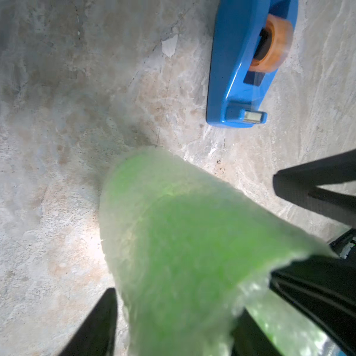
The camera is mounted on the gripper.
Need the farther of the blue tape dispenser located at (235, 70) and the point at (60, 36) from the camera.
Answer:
The blue tape dispenser located at (235, 70)
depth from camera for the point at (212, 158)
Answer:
Approximately 24.5 centimetres
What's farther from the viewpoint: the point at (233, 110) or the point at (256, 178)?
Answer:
The point at (256, 178)
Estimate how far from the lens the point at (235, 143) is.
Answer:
Approximately 25.4 centimetres
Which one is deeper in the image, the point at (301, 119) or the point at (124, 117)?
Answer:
The point at (301, 119)
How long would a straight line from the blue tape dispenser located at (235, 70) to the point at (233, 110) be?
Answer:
Approximately 3.4 centimetres
